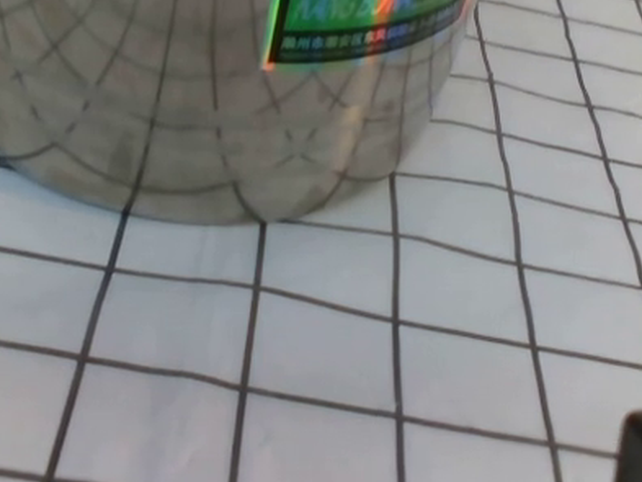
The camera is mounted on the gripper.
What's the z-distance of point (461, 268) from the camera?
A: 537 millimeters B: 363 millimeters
B
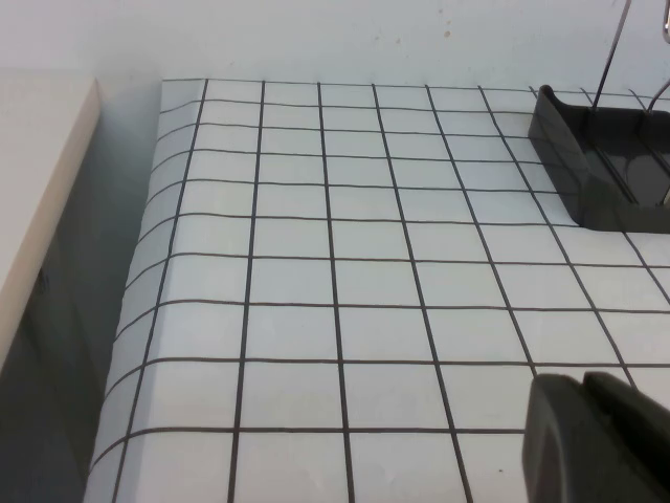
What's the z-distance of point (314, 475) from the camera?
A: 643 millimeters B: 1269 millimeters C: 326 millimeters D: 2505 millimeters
C
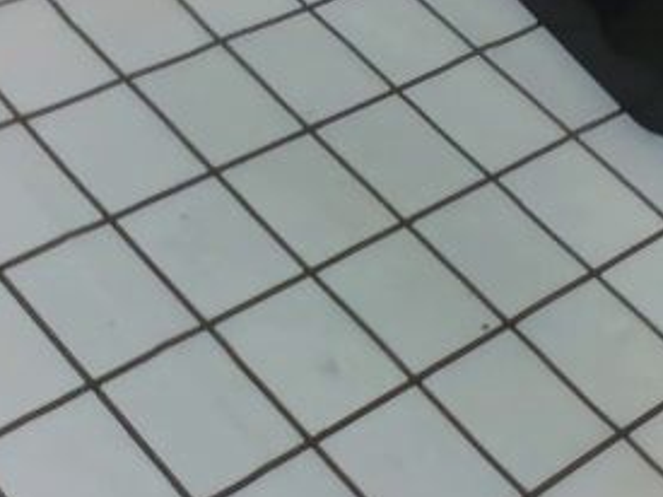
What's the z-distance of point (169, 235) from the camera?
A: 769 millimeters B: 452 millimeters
B
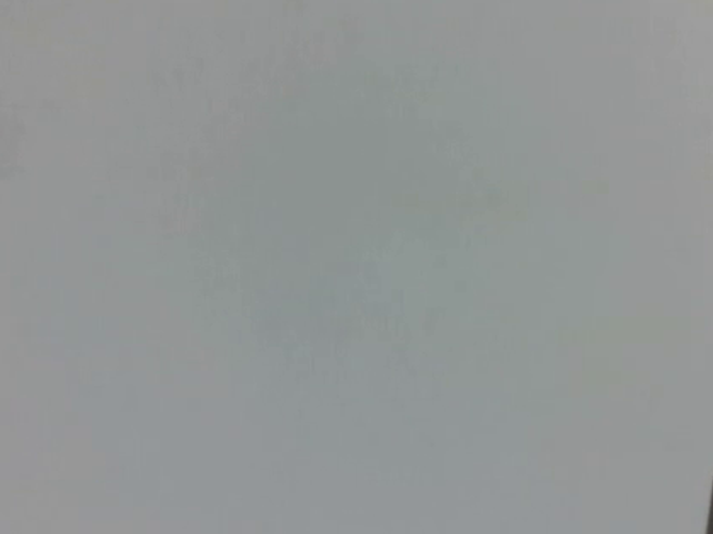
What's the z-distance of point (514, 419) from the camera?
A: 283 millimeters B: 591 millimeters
B
